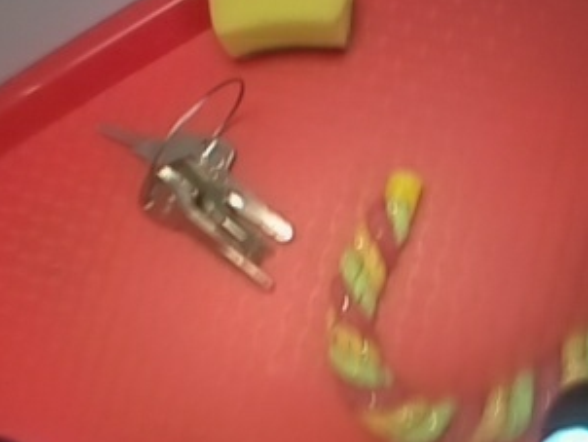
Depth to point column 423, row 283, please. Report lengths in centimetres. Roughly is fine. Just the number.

23

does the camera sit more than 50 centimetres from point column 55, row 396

Nope

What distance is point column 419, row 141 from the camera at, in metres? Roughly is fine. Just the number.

0.25

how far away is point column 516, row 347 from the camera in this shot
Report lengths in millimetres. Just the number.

223

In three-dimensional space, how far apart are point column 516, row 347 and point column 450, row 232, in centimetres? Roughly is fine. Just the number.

5

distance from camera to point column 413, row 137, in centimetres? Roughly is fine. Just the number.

25

